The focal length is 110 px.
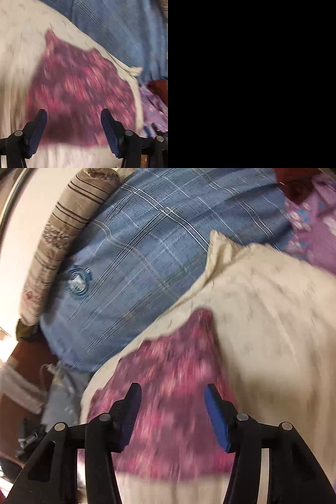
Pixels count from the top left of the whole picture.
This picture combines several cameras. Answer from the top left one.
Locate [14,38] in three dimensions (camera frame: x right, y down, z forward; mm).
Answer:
(-143, -96, 188)

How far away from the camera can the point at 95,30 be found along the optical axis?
437mm

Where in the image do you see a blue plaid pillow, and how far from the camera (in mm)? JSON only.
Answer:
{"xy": [106, 13], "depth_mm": 389}

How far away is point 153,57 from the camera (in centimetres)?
59.3

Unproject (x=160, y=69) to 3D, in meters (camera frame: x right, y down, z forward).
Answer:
(0.598, -0.108, 0.714)

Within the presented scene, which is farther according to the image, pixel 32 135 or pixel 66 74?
pixel 66 74

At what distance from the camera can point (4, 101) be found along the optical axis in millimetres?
141

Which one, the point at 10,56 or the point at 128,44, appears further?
the point at 128,44

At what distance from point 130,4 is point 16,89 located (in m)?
0.519

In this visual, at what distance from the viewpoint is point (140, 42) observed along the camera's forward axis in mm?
522

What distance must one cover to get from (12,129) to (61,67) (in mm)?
164

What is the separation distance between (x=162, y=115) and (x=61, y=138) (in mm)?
689

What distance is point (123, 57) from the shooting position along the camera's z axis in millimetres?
574

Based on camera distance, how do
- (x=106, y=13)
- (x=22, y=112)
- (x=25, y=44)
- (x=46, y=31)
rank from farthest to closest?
(x=106, y=13)
(x=46, y=31)
(x=25, y=44)
(x=22, y=112)

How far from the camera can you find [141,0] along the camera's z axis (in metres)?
0.347

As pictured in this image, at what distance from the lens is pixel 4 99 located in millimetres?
143

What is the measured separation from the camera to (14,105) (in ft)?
0.496

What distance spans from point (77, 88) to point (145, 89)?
716 millimetres

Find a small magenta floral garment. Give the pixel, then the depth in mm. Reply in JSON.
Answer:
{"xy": [79, 90], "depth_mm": 265}
